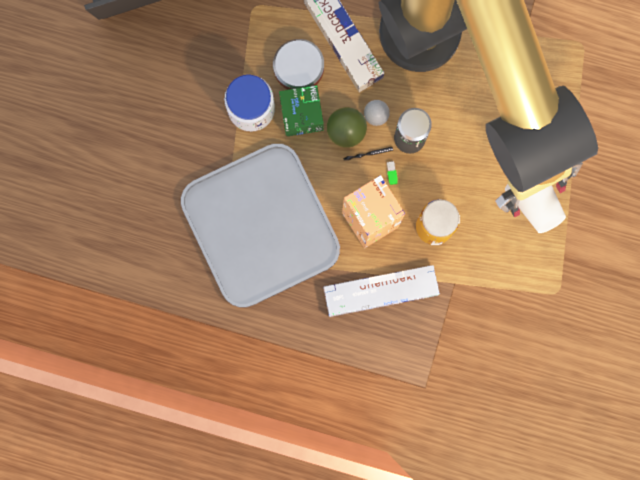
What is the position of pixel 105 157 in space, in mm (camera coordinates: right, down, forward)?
(-359, -138, 2343)

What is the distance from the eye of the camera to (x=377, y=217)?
213.5cm

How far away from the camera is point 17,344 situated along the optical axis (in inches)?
119.16

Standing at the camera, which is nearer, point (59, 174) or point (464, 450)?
point (59, 174)

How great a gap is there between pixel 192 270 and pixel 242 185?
6.45 inches

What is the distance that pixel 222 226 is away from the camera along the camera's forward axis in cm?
232.7

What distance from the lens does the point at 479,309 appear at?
3067mm

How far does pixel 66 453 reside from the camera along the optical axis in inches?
119.54

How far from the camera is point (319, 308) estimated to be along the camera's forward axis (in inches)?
91.20

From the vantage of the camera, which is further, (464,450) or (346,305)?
(464,450)

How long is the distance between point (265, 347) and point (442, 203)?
3.135ft

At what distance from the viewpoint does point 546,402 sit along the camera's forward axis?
3.046 meters

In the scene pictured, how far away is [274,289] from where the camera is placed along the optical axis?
91.19 inches

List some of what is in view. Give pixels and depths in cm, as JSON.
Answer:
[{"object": "can", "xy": [412, 130], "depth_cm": 221.0}]

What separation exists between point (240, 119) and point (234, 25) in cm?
19.8

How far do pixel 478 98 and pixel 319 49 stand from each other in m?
0.279

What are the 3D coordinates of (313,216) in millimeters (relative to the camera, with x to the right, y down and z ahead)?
(-11, -39, 2328)
